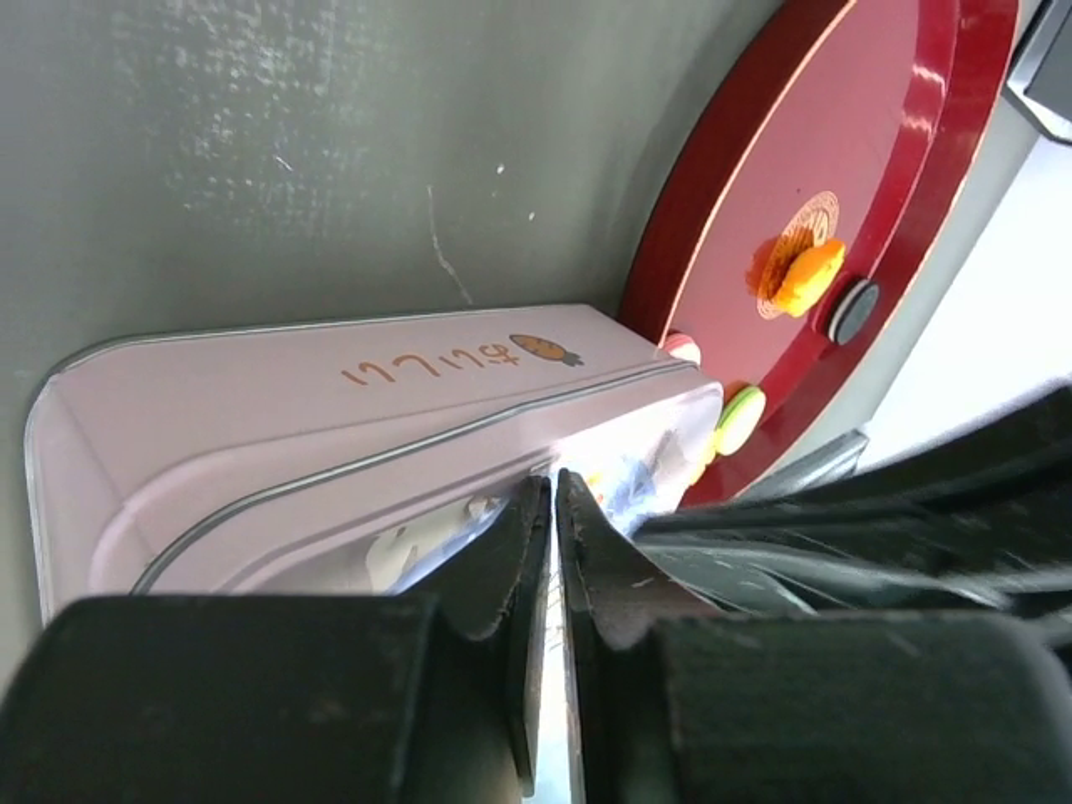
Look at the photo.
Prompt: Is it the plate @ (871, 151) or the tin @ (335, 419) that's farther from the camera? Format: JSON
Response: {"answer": "plate"}

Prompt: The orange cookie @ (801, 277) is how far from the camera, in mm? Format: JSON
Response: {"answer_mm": 328}

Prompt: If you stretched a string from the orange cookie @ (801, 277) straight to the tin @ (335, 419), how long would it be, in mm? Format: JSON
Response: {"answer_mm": 270}

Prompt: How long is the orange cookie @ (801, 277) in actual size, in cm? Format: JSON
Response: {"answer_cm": 4.5}

